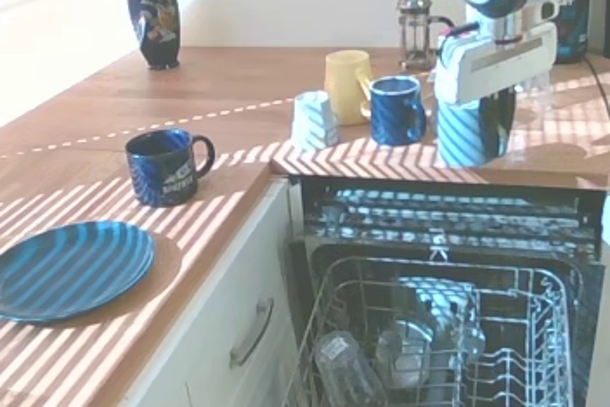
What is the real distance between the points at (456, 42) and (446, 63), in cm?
2.9
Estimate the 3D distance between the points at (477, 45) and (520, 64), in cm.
9.3
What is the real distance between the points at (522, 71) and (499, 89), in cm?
4.0
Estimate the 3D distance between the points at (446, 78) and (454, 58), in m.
0.029
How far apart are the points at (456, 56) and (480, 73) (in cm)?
5.1
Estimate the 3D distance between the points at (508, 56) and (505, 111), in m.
0.079
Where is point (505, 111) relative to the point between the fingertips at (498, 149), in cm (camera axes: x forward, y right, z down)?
-3.0, 0.1, -5.2
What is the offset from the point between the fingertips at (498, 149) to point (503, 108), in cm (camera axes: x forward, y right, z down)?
-3.5, -0.2, -5.6
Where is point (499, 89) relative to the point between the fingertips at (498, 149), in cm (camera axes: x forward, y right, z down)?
-4.9, -1.1, -8.1
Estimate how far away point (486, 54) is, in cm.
86.8
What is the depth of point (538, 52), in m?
0.923
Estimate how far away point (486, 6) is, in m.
0.725
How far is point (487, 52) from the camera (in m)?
0.869
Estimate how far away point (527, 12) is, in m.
0.849
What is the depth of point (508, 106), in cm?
92.9
